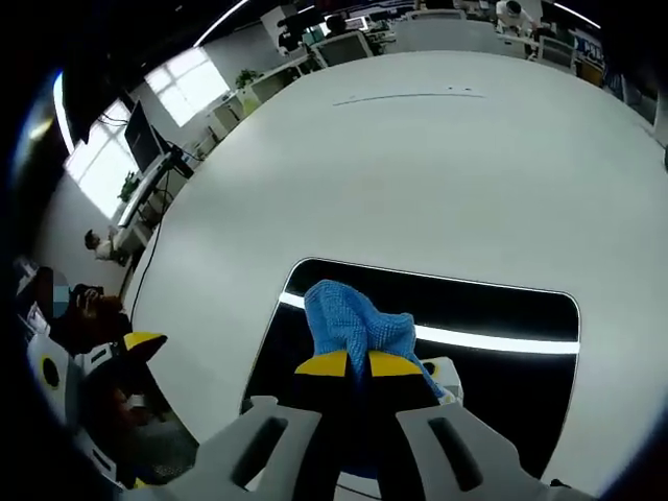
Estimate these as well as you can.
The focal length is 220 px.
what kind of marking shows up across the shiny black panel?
there's a bright white streak running across it, which looks like a reflected light.

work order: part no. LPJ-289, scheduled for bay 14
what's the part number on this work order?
LPJ-289

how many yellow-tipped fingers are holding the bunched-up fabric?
two yellow-tipped fingers are holding it.

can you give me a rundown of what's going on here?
a gripper is holding a blue cloth over a glossy black panel with rounded corners, which sits on a big white table. another arm with a yellow tip is off to the left. behind the table there's an office with desks, screens, bright windows and a few people.

Check: the point at <268, 285> nearer than 36 centimeters to camera? True or false?
true

